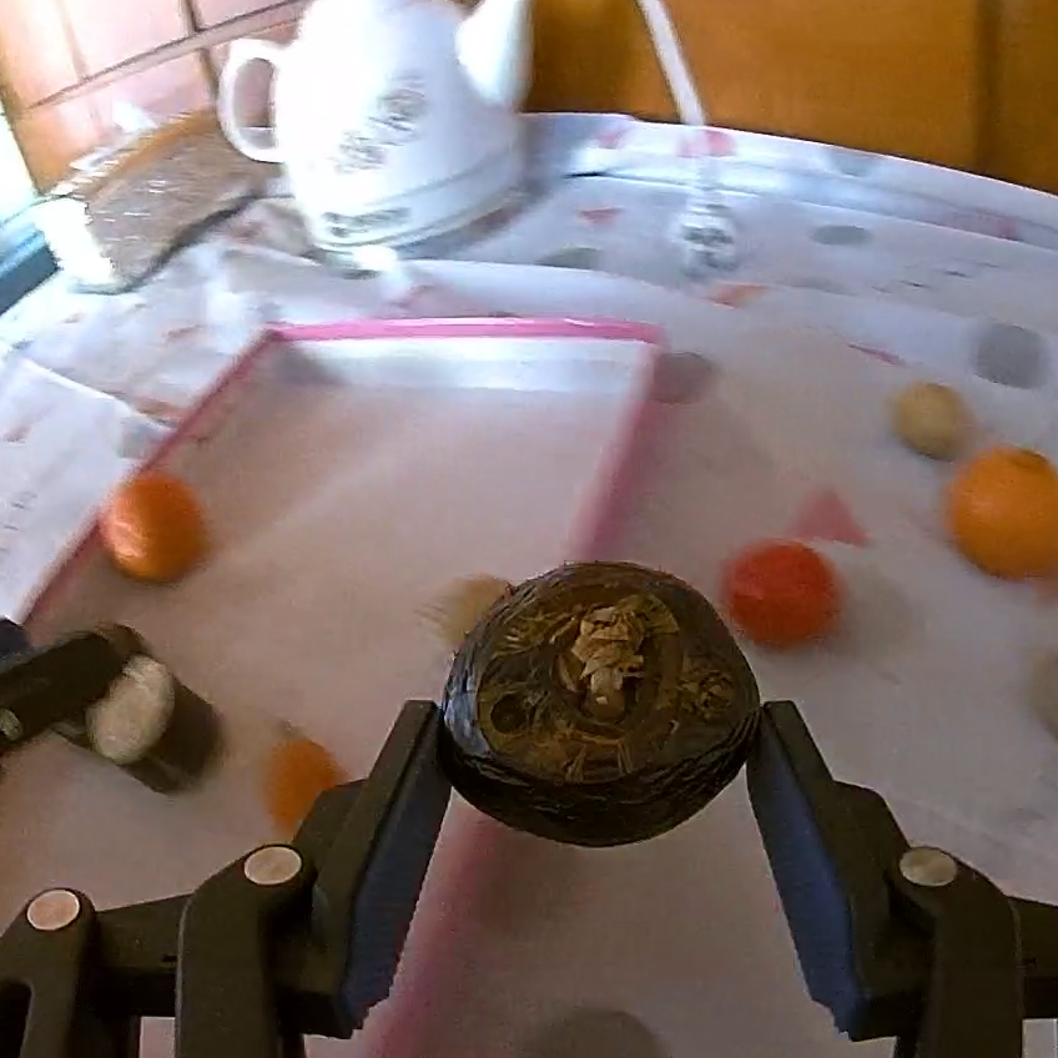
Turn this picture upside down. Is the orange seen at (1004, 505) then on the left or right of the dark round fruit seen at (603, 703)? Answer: Left
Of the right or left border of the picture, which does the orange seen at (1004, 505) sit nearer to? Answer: Right
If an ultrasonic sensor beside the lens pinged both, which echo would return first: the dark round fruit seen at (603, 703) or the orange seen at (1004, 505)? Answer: The dark round fruit
